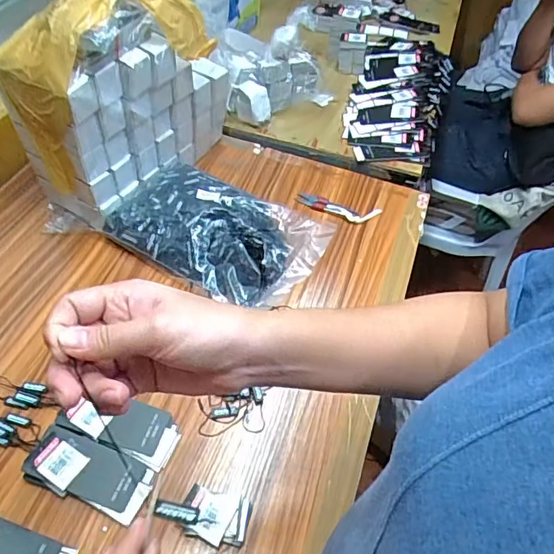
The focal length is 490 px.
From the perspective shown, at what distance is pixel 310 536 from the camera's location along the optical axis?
0.475m

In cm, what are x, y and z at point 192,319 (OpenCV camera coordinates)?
(-4.8, 2.4, 27.2)

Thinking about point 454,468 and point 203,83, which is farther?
point 203,83

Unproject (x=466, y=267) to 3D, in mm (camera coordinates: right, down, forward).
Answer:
(685, -33, 1759)

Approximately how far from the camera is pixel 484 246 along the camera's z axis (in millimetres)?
1395

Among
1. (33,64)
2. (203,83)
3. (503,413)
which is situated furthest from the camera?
(203,83)

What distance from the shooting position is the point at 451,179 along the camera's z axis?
4.234ft

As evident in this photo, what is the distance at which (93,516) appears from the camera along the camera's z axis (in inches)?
18.41

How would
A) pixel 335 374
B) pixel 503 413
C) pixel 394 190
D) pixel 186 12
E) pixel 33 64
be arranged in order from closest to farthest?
pixel 503 413
pixel 335 374
pixel 33 64
pixel 186 12
pixel 394 190

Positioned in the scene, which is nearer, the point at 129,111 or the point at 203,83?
the point at 129,111

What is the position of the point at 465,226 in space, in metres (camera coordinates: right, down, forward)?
(0.542, -0.146, 1.402)

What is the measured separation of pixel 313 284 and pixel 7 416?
397 mm

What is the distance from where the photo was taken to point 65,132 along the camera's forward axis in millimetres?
571

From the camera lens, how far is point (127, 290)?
28.2cm

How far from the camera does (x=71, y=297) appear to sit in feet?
0.899

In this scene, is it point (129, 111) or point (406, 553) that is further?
point (129, 111)

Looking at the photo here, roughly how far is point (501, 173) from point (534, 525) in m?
1.240

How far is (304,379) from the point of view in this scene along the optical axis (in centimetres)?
31.6

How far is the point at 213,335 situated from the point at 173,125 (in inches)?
20.50

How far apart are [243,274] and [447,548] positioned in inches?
18.09

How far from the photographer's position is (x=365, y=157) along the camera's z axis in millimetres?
829

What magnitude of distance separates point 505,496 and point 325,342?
0.136 metres

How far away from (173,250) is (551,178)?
0.980 m
